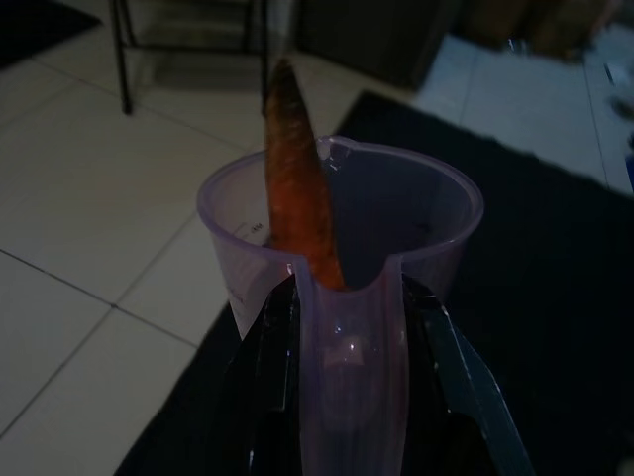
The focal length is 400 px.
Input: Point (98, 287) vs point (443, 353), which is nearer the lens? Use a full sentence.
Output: In the depth comparison of point (98, 287) and point (443, 353), the closer one is point (443, 353).
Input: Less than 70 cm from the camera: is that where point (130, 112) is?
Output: no
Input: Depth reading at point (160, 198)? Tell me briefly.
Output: The camera is separated from point (160, 198) by 90.3 cm.
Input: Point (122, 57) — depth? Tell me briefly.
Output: The camera's distance to point (122, 57) comes out to 104.5 cm.
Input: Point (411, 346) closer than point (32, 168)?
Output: yes
